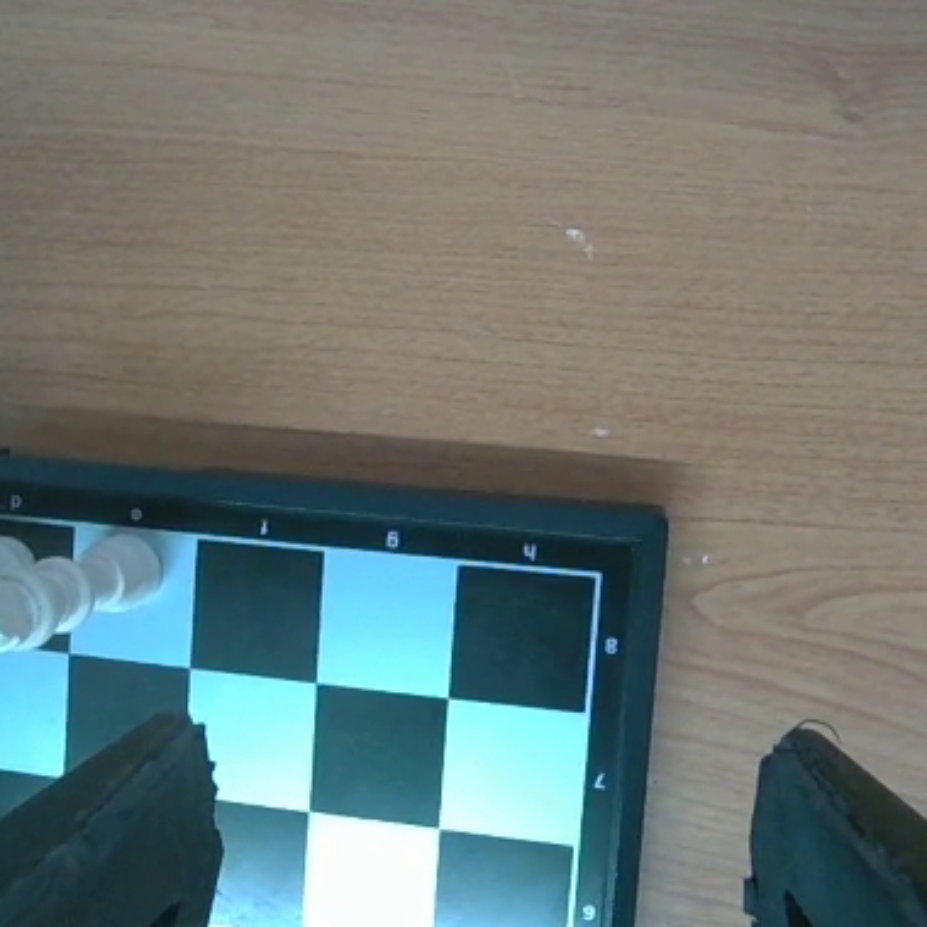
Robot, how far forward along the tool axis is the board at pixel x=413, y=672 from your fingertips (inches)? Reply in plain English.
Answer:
For the fingertips to be even with the board, the arm must advance 4.1 inches.
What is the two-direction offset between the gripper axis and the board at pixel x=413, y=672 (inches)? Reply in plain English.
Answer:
The in-plane displacement from the gripper axis to the board at pixel x=413, y=672 amounts to 0.7 inches to the left and 2.9 inches down.
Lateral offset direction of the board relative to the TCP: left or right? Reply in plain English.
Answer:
Horizontally, the board is offset from the gripper to the left.
